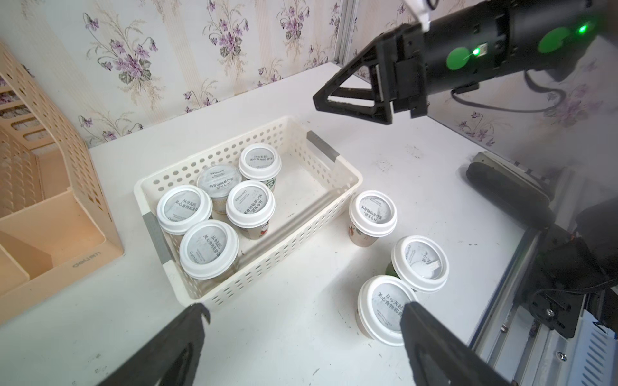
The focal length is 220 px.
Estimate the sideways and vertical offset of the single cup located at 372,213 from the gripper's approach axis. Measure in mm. To center the single cup located at 372,213 on the tool axis, the gripper moves 106 millimeters to the right and 96 millimeters down.
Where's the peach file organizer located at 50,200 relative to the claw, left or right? Left, judging by the image.
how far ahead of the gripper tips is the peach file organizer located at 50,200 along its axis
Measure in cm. Around 18.1 centimeters to go.
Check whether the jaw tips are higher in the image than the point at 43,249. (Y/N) N.
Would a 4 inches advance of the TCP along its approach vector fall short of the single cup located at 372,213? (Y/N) Y
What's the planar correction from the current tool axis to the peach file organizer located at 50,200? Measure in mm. Move the gripper 328 millimeters to the left and 49 millimeters down.
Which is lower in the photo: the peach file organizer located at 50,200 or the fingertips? In the photo, the fingertips appear lower than the peach file organizer located at 50,200.
